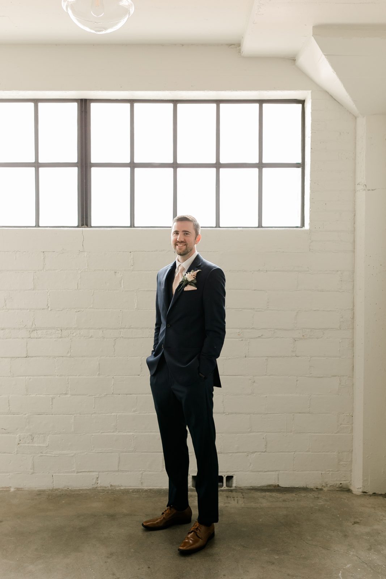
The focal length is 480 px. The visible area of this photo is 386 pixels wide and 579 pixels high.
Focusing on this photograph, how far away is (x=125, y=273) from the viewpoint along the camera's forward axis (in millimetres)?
3289

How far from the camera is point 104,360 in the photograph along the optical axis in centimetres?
330

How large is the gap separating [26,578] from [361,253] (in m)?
2.70

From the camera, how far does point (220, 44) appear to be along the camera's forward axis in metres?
3.25

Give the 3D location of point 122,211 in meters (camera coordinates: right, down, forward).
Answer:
(-0.51, -0.56, 3.44)

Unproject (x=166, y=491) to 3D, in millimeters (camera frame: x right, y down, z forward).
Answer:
(-182, 1389, 3268)

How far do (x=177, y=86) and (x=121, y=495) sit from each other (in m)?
2.81

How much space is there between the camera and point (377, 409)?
3217 millimetres

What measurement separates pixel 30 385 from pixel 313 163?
2.48m

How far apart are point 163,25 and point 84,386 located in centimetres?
244

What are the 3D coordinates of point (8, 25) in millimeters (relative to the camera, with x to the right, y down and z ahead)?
(-1170, -1674, 3014)

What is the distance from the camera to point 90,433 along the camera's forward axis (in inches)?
130

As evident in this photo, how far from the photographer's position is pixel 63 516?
2914mm

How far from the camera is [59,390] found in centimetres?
331

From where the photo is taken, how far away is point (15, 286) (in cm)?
329

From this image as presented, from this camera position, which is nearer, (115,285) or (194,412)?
(194,412)

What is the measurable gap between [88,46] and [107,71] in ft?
0.70

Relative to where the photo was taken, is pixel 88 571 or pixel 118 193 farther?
pixel 118 193

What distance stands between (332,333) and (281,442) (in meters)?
0.83

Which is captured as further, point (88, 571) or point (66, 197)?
point (66, 197)

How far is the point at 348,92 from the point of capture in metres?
3.02
